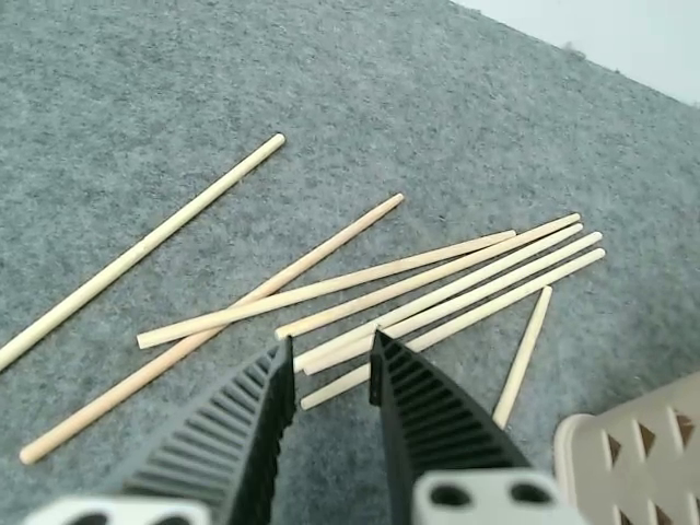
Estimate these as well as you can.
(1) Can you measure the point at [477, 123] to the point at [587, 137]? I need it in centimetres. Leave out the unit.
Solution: 5.5
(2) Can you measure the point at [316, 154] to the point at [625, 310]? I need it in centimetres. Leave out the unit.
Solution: 14.2
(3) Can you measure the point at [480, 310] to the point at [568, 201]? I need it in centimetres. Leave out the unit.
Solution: 7.5
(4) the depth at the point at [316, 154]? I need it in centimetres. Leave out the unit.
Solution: 21.8
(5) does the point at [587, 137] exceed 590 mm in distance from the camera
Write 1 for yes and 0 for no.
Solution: 0
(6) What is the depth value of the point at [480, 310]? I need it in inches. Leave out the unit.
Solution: 7.6
